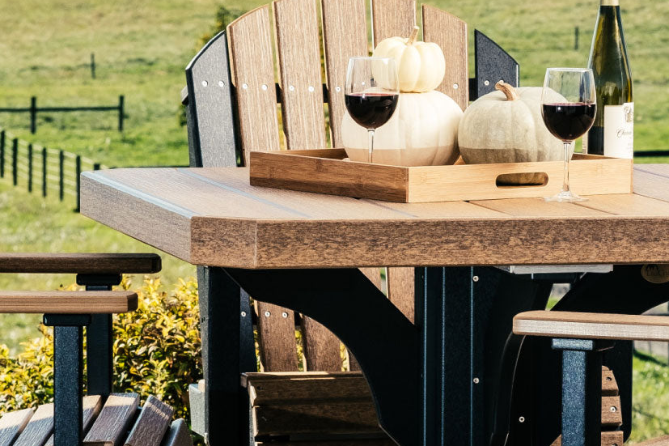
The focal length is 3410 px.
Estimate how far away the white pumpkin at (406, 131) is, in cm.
468.4
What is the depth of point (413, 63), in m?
4.75
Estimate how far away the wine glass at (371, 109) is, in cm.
452.7
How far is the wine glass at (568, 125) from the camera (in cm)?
437.5
